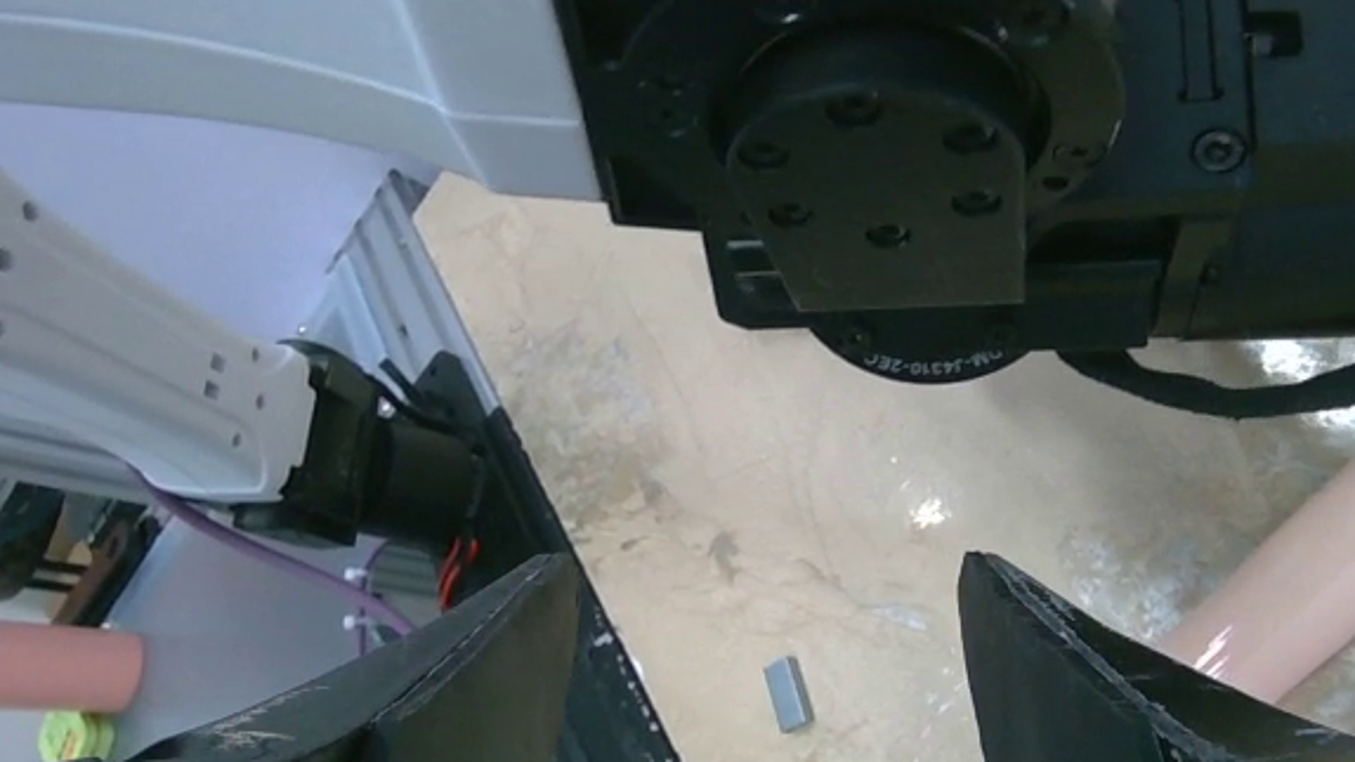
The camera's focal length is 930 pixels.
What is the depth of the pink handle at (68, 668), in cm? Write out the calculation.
Actual size ≈ 6.0 cm
Edges: (67, 708), (71, 628)
Size in pixels = √((71 - 67)² + (708 - 628)²) = 80 px
Distance = focal length × actual size / size in pixels = 930 × 6.0 / 80 = 69.8 cm
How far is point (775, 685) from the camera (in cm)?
36.6
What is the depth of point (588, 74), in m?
0.107
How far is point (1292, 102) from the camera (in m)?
0.135
